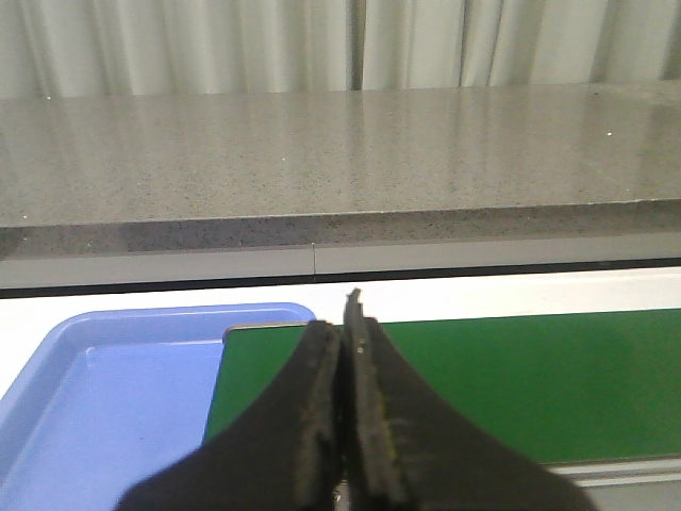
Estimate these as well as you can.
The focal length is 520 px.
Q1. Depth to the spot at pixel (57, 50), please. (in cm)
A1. 109.3cm

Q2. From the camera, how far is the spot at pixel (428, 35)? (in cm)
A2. 112.7cm

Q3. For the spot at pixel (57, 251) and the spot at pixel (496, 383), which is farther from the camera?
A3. the spot at pixel (57, 251)

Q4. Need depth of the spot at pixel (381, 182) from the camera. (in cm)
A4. 67.7cm

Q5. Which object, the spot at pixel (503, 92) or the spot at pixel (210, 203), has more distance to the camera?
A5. the spot at pixel (503, 92)

